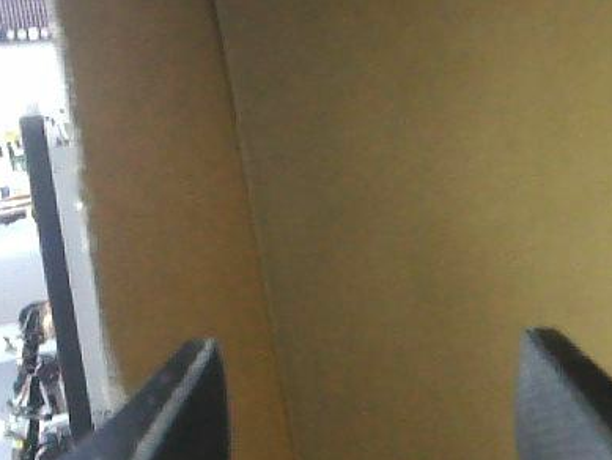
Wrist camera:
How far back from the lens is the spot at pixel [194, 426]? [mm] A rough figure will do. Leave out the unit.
103
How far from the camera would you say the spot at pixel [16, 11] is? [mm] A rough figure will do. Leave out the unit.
3945
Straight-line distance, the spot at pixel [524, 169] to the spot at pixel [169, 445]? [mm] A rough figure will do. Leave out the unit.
174
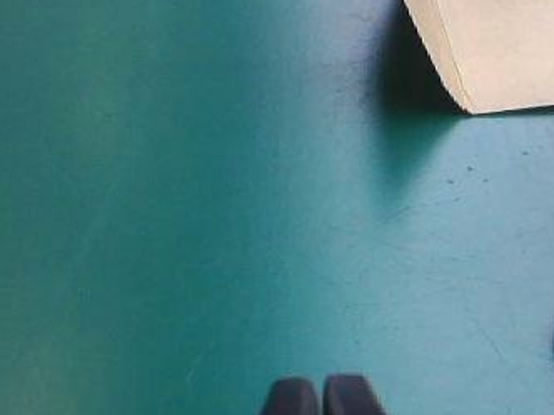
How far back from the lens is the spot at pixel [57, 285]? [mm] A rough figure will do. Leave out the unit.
361
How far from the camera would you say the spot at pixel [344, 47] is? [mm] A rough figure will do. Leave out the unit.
480
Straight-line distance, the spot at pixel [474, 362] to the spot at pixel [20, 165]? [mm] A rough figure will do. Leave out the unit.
245
